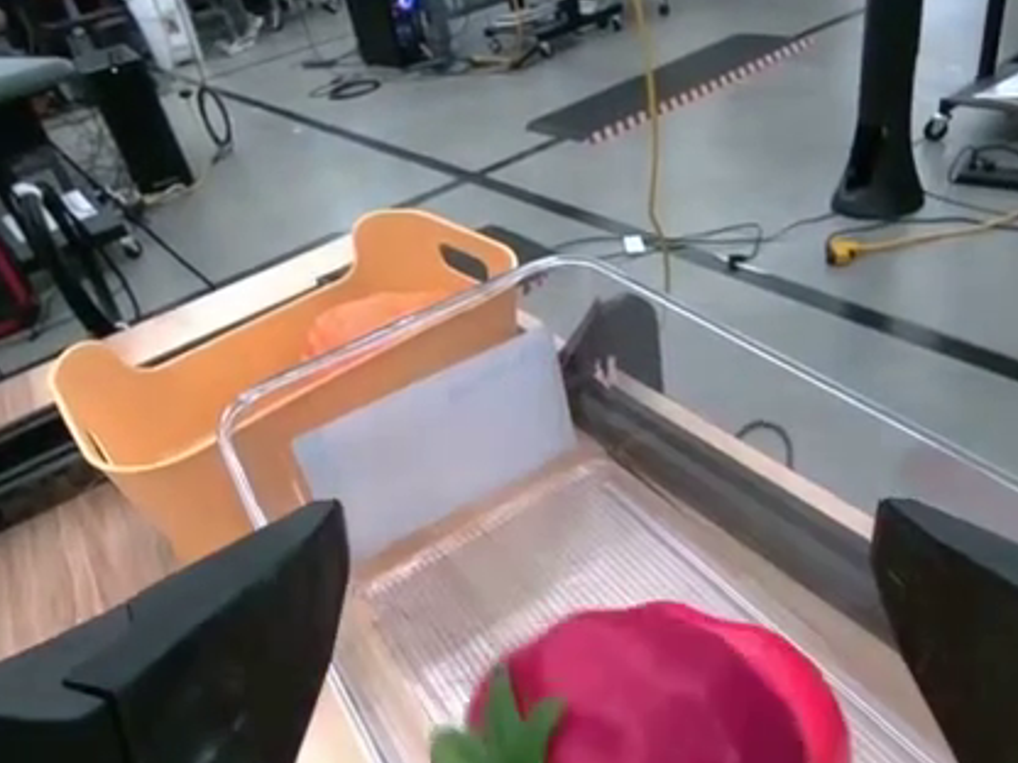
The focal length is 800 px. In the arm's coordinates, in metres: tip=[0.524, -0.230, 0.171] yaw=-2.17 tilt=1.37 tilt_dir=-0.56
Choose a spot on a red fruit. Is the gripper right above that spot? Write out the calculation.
Red fruit: at (679, 751)
Going straight down, the gripper lands at: (648, 742)
Gap right in the image ≈ 0.005 m
Gap up in the image ≈ -0.002 m
Image right, in the arm's axes = (cos(yaw), sin(yaw)) = (cos(-2.17), sin(-2.17)) = (-0.564, -0.826)
Image up, in the arm's axes = (-sin(yaw), cos(yaw)) = (0.826, -0.564)
Move = gap right · image right + gap up · image up = 0.005 · (-0.564, -0.826) + (-0.002) · (0.826, -0.564) = (-0.004, -0.003) m
Goal = tip + move = (0.524, -0.230) + (-0.004, -0.003) = (0.520, -0.233) m
Distance to move = √((-0.004)² + (-0.003)²) = 0.005 m
Lined up (within 0.02 m)? 0.005 < 0.02, so yes
